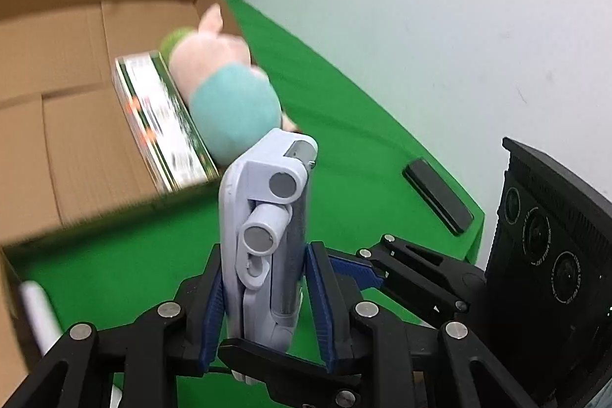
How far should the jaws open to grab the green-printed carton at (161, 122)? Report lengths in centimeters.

6.4 cm

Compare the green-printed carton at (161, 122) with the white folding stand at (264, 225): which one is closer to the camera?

The white folding stand

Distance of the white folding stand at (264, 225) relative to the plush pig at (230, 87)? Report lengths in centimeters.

22.6 cm

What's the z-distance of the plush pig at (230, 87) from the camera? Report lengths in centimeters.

28.7 cm

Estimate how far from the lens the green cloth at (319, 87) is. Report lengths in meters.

0.671 m

